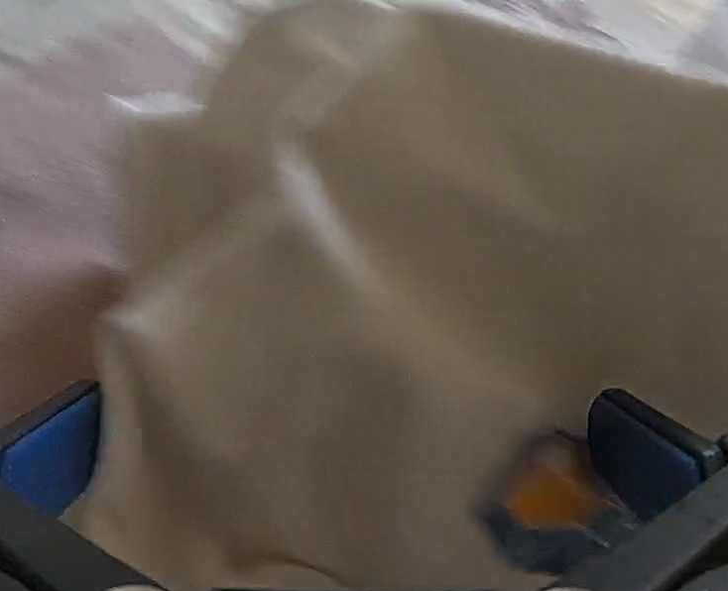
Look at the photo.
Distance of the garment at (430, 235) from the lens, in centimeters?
13 cm
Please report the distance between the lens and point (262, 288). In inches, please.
5 in
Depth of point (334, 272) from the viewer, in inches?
5 in
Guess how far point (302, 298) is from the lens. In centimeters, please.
13 cm
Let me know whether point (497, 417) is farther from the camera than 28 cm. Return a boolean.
false
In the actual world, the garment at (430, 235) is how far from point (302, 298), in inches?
1 in
